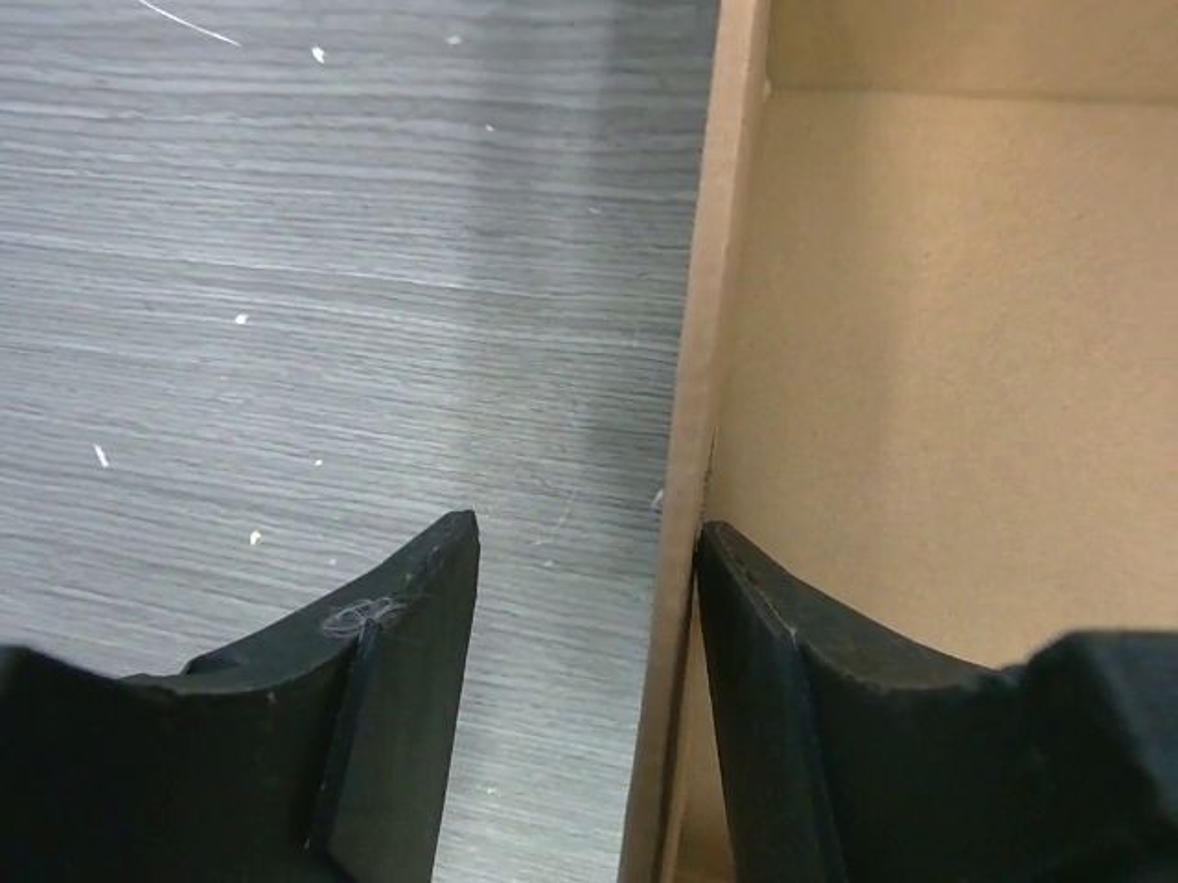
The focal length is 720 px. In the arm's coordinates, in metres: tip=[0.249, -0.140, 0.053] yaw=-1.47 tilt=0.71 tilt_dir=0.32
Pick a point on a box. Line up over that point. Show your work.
Box: pixel (926, 400)
Spot straight below the gripper: (611, 480)
Offset right in the picture: about 0.075 m
Offset up in the picture: about 0.024 m
Picture right, in the arm's axes = (cos(yaw), sin(yaw)) = (cos(-1.47), sin(-1.47)) = (0.101, -0.995)
Picture up, in the arm's axes = (-sin(yaw), cos(yaw)) = (0.995, 0.101)
Move = offset right * picture right + offset up * picture up = 0.075 * (0.101, -0.995) + 0.024 * (0.995, 0.101) = (0.031, -0.072) m
Goal = tip + move = (0.249, -0.140) + (0.031, -0.072) = (0.280, -0.212) m
Length of the move = sqrt(0.031^2 + (-0.072)^2) = 0.078 m
Lined up before moving (within 0.02 m)? 0.078 >= 0.02, so no
